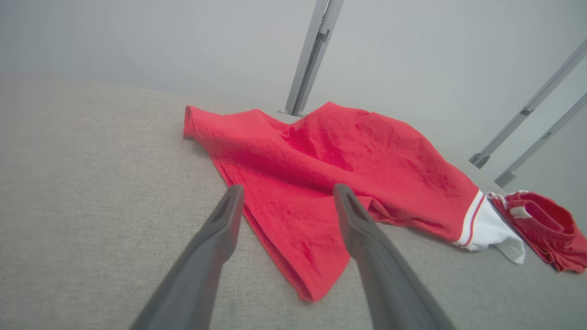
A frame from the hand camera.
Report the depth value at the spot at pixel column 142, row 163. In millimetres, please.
241 millimetres
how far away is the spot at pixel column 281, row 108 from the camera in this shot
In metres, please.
0.774 metres
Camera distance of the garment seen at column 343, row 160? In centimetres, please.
32.9 centimetres
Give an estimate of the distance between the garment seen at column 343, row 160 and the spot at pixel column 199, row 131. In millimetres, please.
195 millimetres
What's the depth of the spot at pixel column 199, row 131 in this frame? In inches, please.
10.0 inches
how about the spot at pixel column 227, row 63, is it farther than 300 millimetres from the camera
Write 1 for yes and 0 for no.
1
